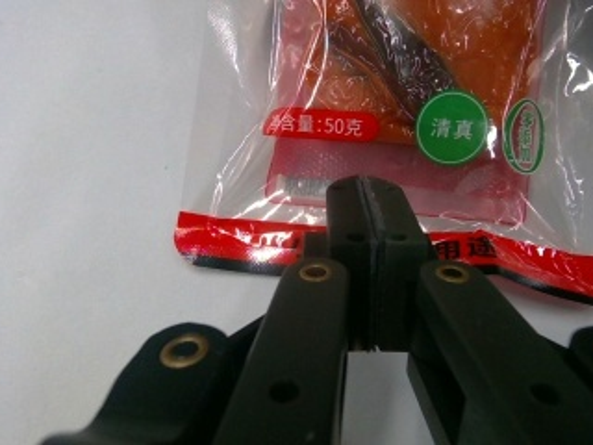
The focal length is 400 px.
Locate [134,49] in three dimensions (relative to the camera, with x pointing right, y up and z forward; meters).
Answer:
(-0.055, 0.060, 0.143)

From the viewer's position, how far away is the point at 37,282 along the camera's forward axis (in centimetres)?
12.0

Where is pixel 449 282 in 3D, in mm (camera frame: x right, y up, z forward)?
(27, -11, 70)

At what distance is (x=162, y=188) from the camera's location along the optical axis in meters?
0.126

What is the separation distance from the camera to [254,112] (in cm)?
13.0

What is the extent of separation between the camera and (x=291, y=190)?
10.6 centimetres

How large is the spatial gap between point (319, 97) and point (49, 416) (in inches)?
4.40

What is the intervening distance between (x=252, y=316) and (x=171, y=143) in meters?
0.060

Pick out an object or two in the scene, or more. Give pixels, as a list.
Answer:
- round green label (449, 128)

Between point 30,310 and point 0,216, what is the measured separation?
32mm

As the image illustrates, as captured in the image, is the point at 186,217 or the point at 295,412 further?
the point at 186,217

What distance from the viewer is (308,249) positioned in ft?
0.277

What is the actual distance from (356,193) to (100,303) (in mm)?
78

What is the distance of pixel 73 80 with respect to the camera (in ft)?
0.464

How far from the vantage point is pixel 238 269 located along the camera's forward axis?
111 millimetres

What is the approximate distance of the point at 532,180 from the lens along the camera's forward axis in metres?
0.102

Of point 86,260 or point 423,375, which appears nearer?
point 423,375
